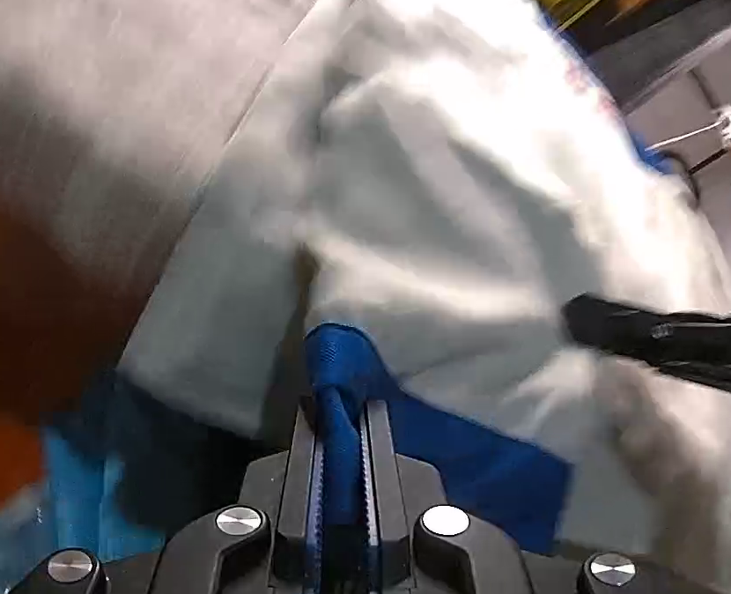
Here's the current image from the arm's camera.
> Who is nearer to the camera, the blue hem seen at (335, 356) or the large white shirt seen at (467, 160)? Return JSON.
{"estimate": "blue hem"}
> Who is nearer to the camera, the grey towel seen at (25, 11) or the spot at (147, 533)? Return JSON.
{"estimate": "grey towel seen at (25, 11)"}
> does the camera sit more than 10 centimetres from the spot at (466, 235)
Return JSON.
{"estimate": true}
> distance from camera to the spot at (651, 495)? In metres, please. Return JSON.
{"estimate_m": 0.224}
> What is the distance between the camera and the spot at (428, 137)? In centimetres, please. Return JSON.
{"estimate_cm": 18.1}
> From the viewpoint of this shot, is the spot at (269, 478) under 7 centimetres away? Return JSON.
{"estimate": false}
